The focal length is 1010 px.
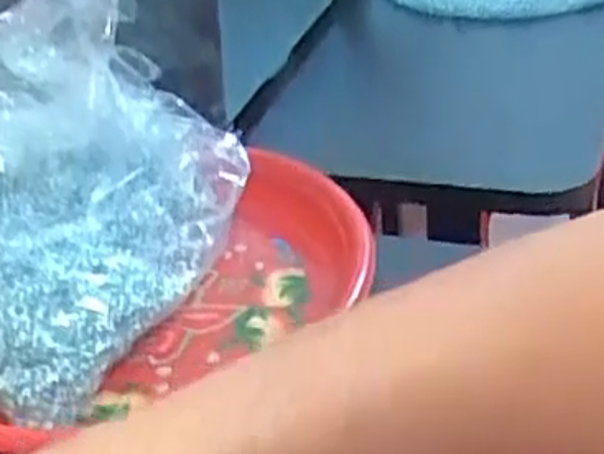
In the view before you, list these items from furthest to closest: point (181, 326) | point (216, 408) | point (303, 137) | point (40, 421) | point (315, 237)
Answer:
point (303, 137) → point (315, 237) → point (181, 326) → point (40, 421) → point (216, 408)

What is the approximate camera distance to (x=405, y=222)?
1.858ft

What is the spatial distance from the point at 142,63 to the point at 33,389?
23.3 cm

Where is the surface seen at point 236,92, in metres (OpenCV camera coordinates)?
(-0.057, -0.114, 0.867)

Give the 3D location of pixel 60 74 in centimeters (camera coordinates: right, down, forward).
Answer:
(-12.5, -7.9, 52.2)

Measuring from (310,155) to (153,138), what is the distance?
432mm

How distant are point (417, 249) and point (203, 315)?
11.4 cm

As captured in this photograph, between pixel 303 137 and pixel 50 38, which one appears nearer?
pixel 50 38

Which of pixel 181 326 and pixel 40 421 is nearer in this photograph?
pixel 40 421

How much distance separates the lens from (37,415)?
40.7 cm

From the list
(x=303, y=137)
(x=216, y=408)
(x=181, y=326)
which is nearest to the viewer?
(x=216, y=408)

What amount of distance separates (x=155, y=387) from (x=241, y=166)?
0.130 meters

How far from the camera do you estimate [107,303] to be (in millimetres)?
431

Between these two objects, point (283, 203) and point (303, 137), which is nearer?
point (283, 203)

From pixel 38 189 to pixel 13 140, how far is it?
2.9cm

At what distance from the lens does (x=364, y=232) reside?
1.659 ft

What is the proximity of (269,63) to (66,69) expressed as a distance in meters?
0.337

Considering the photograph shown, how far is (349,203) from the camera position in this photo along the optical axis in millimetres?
507

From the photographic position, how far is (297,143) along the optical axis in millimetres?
908

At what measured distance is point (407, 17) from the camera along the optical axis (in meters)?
0.809

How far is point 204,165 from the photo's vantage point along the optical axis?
51.1 centimetres

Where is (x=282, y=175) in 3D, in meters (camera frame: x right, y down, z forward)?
(-0.010, -0.026, 0.520)

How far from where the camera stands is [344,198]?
507 mm
